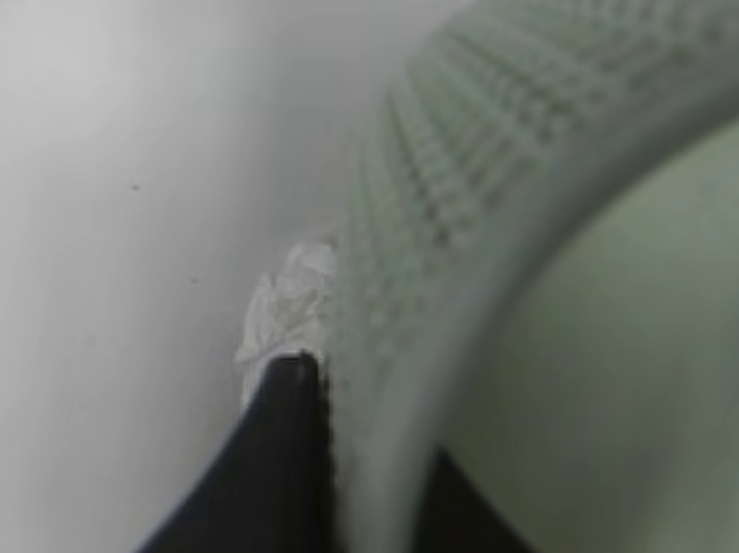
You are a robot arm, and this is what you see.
Prompt: Which sits further from the lens, pixel <305, 195> or the wall at <357, 405>?
Response: Pixel <305, 195>

Prompt: What's the distance from my viewpoint to pixel <100, 84>, in centimetres?
Response: Approximately 21.9 cm

Prompt: Give the 3D distance separating pixel <94, 100> and pixel <121, 36>. Measure in centimetres.
Response: Approximately 1.7 cm

